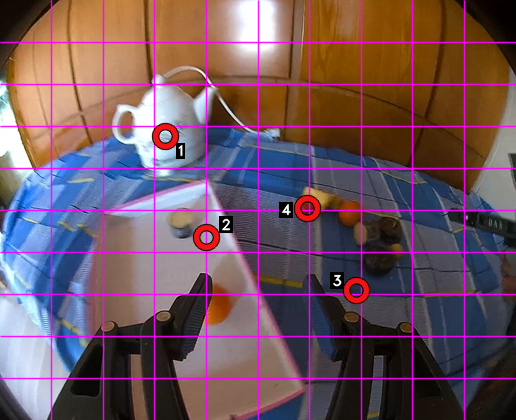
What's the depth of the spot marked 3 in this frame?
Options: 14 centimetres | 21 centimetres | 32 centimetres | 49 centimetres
21 centimetres
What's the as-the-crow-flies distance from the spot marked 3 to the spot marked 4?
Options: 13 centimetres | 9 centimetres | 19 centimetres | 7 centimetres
13 centimetres
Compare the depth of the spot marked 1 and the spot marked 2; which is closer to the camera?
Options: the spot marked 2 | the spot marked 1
the spot marked 2
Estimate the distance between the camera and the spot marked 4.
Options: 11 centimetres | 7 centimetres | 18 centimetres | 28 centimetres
28 centimetres
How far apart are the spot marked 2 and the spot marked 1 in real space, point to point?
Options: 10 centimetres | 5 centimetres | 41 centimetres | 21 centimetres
21 centimetres
